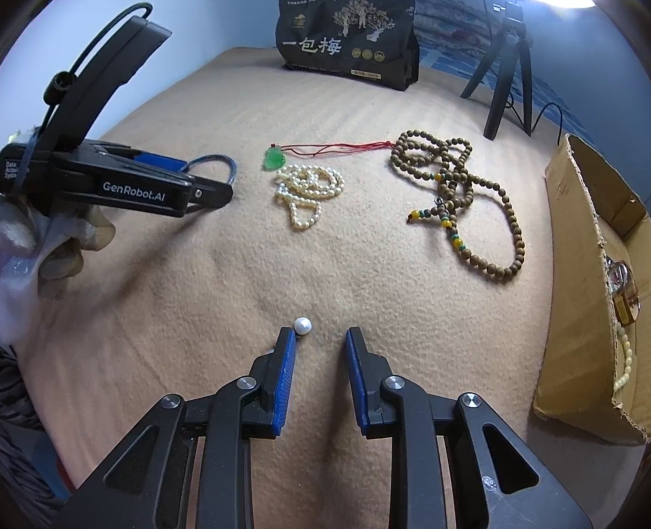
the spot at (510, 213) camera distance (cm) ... 15
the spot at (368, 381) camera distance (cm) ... 8
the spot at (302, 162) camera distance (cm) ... 19
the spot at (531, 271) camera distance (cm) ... 13
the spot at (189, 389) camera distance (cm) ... 11
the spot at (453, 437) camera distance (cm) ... 6
